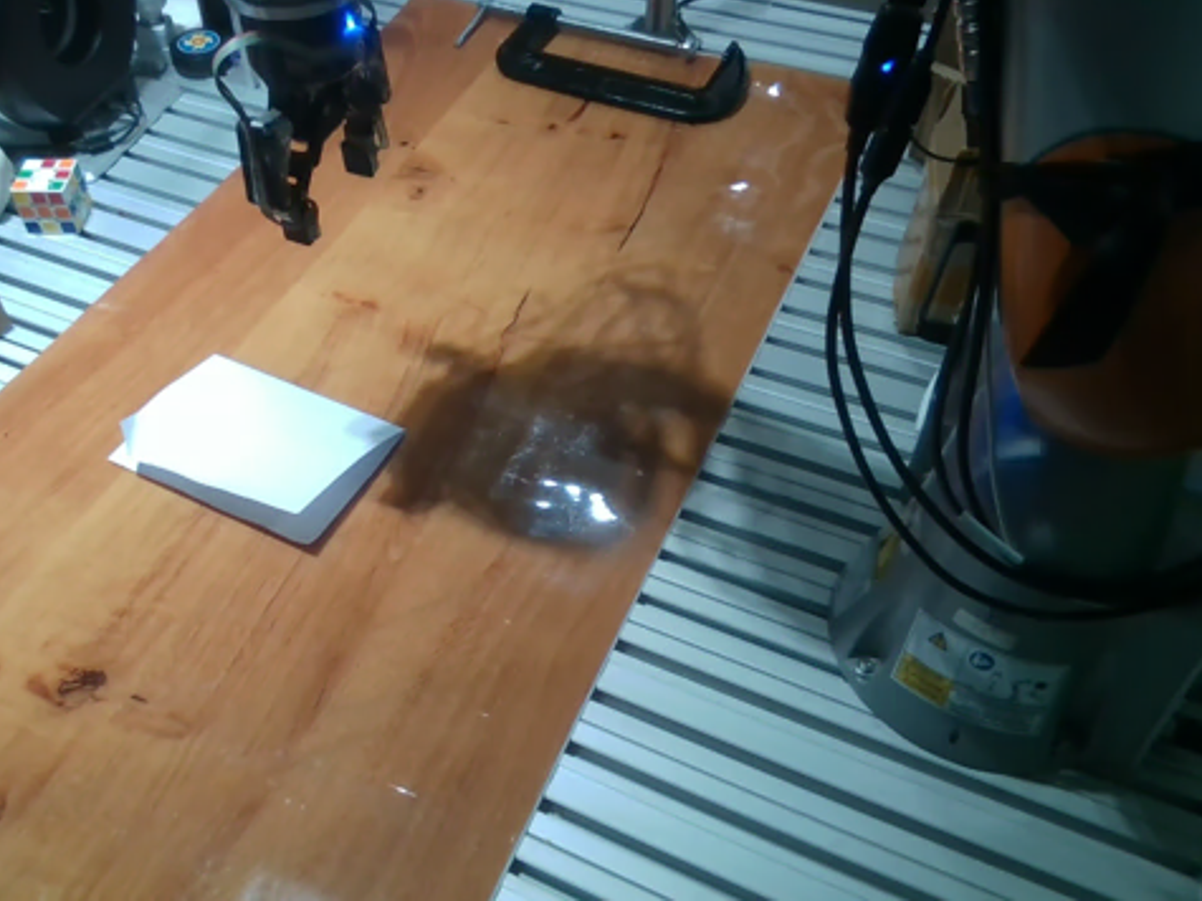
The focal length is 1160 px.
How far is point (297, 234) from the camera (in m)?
0.798
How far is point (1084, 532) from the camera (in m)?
0.650
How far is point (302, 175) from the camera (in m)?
0.771
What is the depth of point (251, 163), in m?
0.745
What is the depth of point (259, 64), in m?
0.729
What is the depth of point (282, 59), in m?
0.717
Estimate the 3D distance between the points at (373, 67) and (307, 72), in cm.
10.1
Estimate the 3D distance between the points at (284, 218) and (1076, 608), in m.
0.548
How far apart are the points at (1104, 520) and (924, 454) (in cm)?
10.8
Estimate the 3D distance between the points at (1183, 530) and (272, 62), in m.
0.600
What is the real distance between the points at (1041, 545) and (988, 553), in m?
0.028
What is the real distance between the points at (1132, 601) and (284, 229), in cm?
57.4
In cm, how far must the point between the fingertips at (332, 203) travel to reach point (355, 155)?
4.5
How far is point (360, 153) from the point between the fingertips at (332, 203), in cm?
4.6
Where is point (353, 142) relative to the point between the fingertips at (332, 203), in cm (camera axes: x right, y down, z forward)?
1.4, -4.6, 0.9
